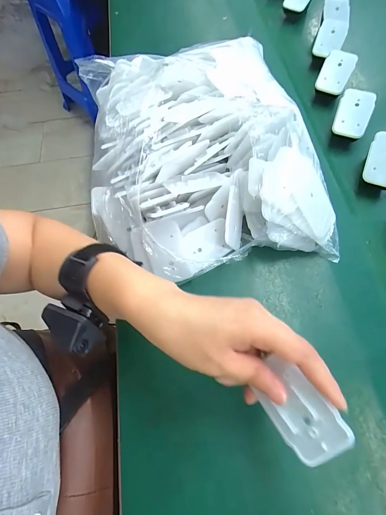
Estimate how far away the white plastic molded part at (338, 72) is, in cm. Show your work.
Edges: (345, 51), (327, 93)
Actual size ≈ 6.8 cm
Apparent size = √((345 - 327)² + (93 - 51)²) = 46 px
Focal length ≈ 280 px
Depth = focal length × actual size / apparent size = 280 × 6.8 / 46 = 41.4 cm
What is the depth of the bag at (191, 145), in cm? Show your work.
Edges: (91, 202), (322, 173)
Actual size ≈ 28.2 cm
Apparent size = √((322 - 91)² + (202 - 173)²) = 233 px
Depth = focal length × actual size / apparent size = 280 × 28.2 / 233 = 33.9 cm
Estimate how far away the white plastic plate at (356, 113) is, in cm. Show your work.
Edges: (361, 90), (346, 137)
Actual size ≈ 6.8 cm
Apparent size = √((361 - 346)² + (137 - 90)²) = 49 px
Depth = focal length × actual size / apparent size = 280 × 6.8 / 49 = 38.9 cm
